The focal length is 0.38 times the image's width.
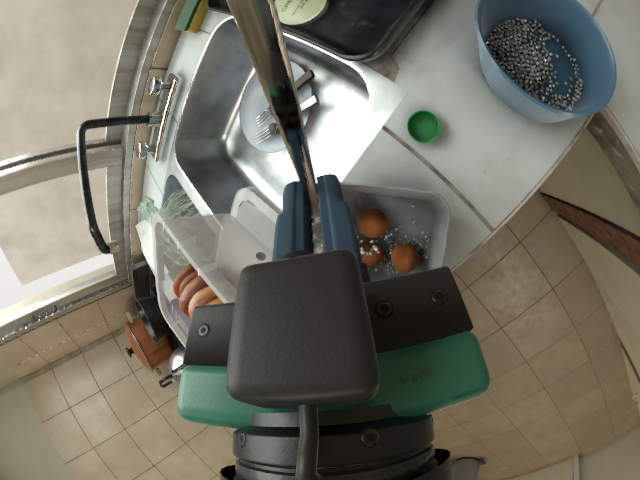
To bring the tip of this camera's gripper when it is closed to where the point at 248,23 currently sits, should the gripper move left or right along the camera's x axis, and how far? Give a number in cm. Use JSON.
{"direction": "left", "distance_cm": 1.7}

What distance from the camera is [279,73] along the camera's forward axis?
6.5 centimetres

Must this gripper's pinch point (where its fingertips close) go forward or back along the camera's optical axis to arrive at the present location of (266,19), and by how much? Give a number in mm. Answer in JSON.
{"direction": "back", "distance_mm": 77}

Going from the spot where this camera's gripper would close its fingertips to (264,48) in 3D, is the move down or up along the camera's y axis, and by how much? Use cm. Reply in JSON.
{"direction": "up", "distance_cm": 3.3}

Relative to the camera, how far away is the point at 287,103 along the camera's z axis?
0.245 feet

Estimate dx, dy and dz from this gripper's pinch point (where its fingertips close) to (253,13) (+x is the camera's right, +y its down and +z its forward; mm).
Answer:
(-15, -39, -79)

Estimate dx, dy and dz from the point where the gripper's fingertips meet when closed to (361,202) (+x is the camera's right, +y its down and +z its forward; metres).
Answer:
(0.046, -0.013, 0.121)

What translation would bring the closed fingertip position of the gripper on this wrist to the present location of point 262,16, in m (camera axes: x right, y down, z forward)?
(-0.013, -0.038, -0.078)

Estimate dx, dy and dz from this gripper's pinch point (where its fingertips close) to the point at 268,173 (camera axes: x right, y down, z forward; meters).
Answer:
(-0.103, -0.113, 0.361)

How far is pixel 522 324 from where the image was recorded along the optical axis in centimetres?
86.8

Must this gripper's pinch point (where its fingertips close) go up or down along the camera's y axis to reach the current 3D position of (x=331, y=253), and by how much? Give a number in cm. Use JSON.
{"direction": "down", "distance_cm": 2.8}

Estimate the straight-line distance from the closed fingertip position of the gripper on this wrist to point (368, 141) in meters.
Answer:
0.135

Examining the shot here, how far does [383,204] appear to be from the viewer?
0.235 metres

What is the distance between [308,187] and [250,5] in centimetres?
7.9

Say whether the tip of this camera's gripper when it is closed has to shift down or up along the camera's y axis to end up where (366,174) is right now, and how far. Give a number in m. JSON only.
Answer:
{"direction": "up", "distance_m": 0.041}

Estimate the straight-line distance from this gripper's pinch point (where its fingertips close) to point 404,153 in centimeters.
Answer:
13.3

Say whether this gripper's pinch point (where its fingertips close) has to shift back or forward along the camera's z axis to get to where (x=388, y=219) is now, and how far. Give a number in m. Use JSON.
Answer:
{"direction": "forward", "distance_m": 0.111}

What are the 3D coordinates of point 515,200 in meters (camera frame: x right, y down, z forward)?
(0.173, -0.035, 0.166)
